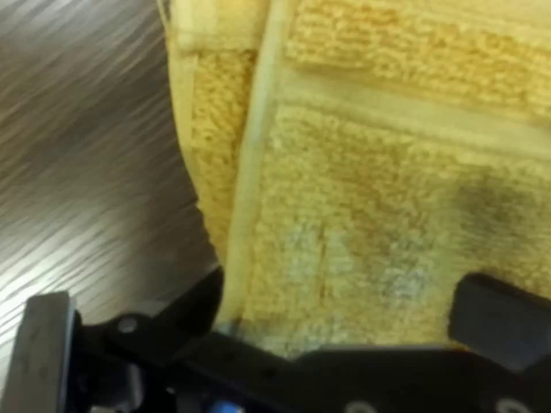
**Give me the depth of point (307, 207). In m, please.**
0.122 meters

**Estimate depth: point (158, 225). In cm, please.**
13.3 centimeters

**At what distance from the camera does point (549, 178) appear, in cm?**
12.4 centimeters

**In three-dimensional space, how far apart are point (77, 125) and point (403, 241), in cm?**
10.1 centimeters

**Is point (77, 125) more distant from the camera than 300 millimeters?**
no

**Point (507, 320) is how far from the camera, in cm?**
11.9 centimeters

